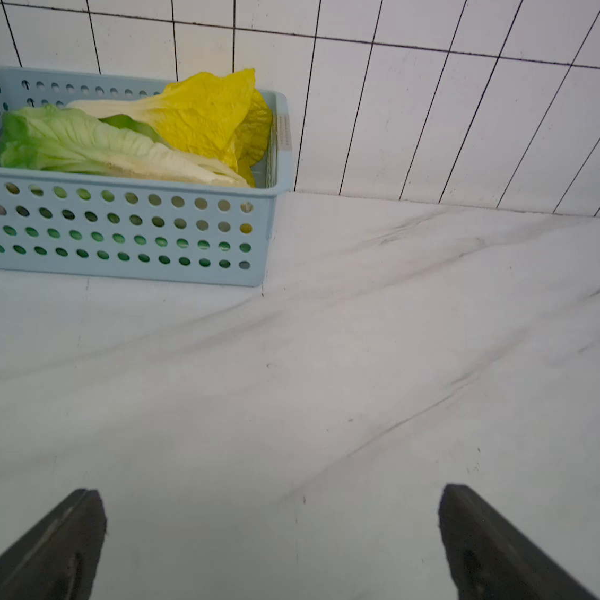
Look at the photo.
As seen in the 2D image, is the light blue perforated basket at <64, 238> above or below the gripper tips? above
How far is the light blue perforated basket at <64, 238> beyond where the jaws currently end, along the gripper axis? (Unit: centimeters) 18.5
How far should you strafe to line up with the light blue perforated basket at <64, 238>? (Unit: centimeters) left 14.0
